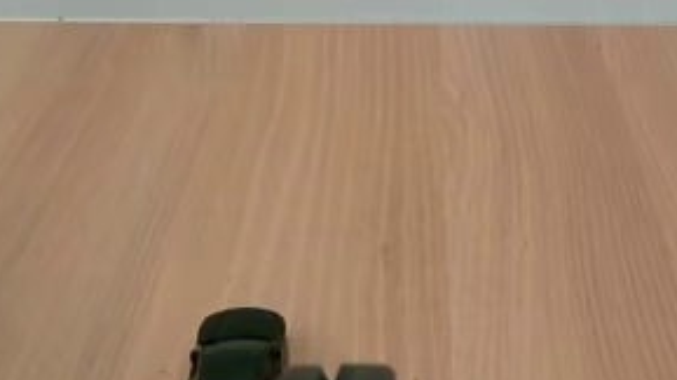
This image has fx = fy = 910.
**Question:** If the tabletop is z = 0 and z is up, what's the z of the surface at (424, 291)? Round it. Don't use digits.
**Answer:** Zero centimetres.

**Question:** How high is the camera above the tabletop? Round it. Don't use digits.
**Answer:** Twenty-two centimetres.

